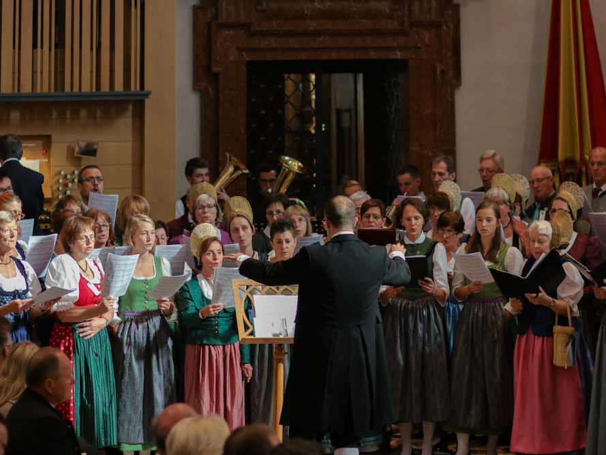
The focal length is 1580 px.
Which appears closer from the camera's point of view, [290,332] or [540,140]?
[290,332]

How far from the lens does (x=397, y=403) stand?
9598 millimetres

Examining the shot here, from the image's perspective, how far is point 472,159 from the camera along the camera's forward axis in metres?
15.8

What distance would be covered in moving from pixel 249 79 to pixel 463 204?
4921 mm

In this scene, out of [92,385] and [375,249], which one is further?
[92,385]

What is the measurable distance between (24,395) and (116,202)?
5503 millimetres

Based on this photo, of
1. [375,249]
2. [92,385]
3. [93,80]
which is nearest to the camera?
[375,249]

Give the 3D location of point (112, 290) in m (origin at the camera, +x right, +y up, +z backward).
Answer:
(-1.06, -0.35, -8.83)

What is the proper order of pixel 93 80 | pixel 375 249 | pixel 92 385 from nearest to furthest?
1. pixel 375 249
2. pixel 92 385
3. pixel 93 80

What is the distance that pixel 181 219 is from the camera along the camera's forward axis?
1199cm

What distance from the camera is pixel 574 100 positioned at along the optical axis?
1489 cm

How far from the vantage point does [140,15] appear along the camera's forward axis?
14.7m

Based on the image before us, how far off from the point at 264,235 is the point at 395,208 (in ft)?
3.15

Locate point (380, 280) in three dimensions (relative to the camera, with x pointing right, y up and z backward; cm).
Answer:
(36, -25, -737)

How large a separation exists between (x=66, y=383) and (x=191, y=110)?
31.6 ft

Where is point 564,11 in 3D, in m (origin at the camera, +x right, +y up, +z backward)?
(2.51, 2.08, -15.17)

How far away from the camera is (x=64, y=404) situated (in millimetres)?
8986

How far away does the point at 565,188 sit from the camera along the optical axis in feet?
39.2

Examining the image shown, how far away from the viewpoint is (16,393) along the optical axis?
20.2 ft

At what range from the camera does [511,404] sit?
9.46 m

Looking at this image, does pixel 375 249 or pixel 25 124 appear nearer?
pixel 375 249

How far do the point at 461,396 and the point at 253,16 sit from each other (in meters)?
6.75

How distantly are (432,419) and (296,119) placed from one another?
1282 cm
